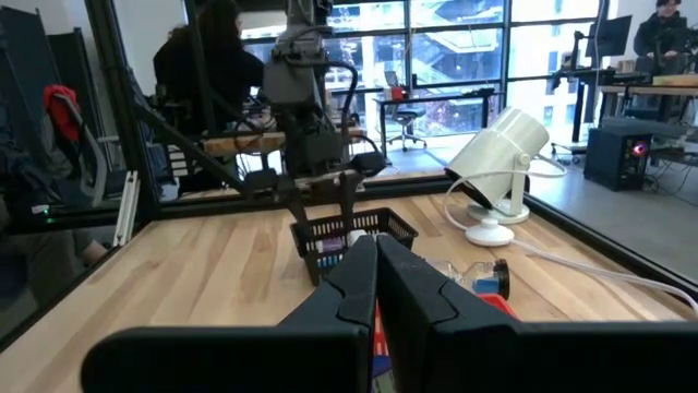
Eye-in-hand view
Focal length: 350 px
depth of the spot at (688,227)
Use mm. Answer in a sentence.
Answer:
From the viewpoint of this photo, the spot at (688,227) is 2264 mm away.
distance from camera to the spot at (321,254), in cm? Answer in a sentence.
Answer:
From where the picture was taken, the spot at (321,254) is about 43.3 cm away.
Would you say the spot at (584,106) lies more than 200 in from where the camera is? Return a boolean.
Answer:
False
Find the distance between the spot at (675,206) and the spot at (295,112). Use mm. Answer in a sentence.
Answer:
The Euclidean distance from the spot at (675,206) to the spot at (295,112) measures 3303 mm.
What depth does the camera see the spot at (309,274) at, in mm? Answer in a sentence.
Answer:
The estimated depth of the spot at (309,274) from the camera is 443 mm.
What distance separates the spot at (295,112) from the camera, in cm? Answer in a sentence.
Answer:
The estimated depth of the spot at (295,112) from the camera is 41.0 cm.
